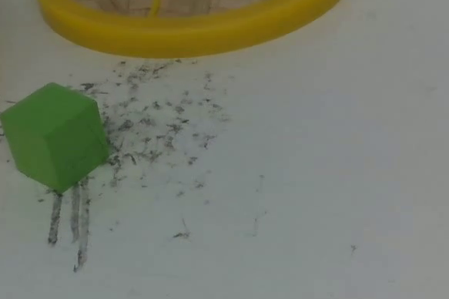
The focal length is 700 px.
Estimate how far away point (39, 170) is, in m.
0.334
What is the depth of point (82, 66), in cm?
42.0
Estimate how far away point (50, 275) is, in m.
0.294
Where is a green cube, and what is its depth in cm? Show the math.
Pixel: (52, 122)
Endpoints: (15, 162), (99, 110)
Apparent size = sqrt((99 - 15)**2 + (162 - 110)**2) = 99 px
Physical size ~ 4.9 cm
Distance = focal length * physical size / apparent size = 700 * 4.9 / 99 = 34.6 cm
